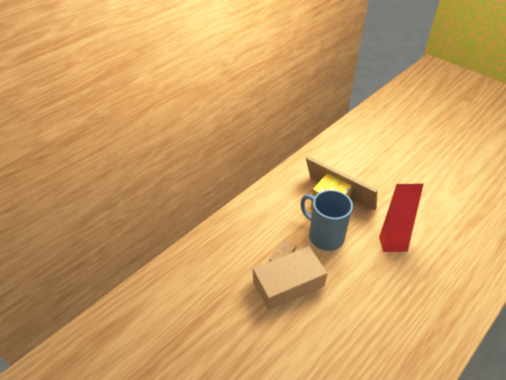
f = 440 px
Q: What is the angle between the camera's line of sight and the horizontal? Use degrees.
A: About 47°
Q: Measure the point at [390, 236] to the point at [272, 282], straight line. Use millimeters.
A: About 270 millimetres
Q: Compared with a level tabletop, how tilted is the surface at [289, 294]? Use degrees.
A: About 89°
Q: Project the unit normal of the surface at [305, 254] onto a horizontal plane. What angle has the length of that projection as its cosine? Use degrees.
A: About 90°
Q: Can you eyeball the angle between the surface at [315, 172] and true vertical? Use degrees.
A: About 21°
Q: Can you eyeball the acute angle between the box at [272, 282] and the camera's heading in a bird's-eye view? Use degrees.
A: About 66°
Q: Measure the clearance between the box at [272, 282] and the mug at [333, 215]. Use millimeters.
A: About 38 millimetres
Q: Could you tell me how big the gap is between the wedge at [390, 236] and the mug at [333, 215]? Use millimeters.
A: About 73 millimetres
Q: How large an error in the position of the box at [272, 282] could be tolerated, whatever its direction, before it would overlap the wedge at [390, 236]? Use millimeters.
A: About 153 millimetres
